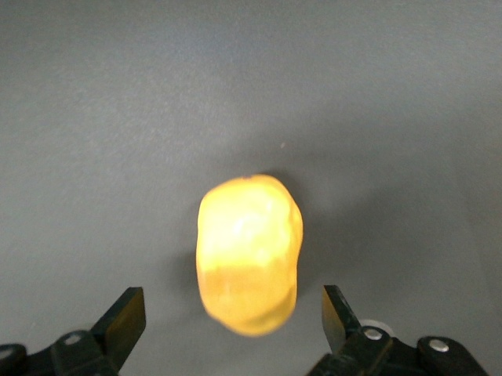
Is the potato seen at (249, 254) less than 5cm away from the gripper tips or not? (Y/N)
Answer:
Y
